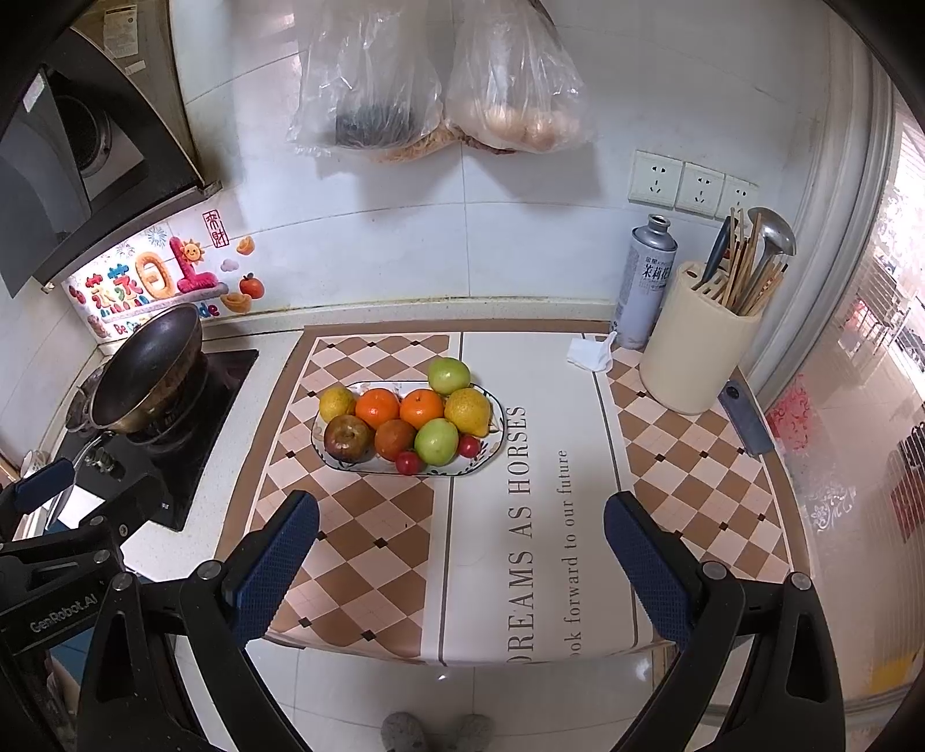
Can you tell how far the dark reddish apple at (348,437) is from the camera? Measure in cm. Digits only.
43.8

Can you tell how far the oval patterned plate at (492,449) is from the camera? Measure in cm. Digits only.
46.0

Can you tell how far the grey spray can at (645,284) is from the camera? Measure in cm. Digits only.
49.8

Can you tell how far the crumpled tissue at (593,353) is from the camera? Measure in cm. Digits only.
58.2

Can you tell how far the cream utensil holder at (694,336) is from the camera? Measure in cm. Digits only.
40.8

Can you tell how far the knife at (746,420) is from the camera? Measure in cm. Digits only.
47.1

